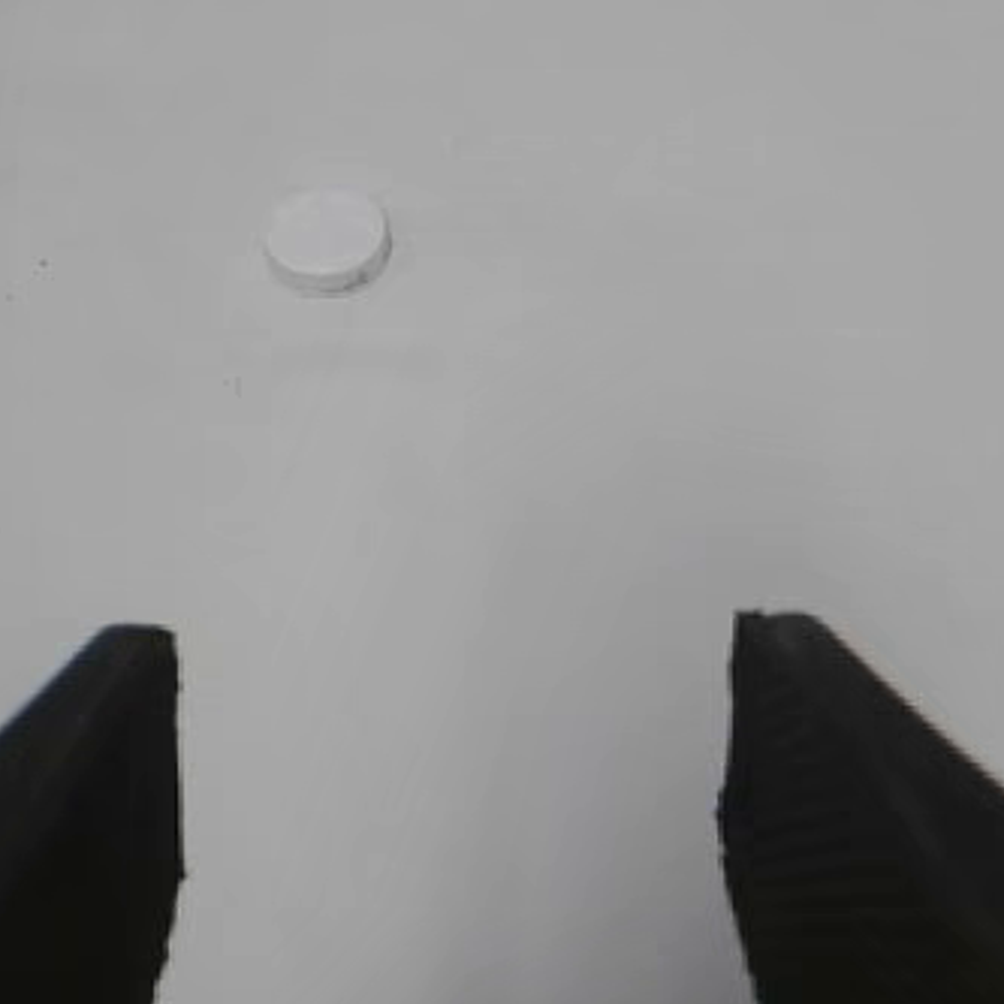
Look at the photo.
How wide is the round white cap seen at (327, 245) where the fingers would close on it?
1.6 inches
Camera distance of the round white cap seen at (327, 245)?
18.7 inches
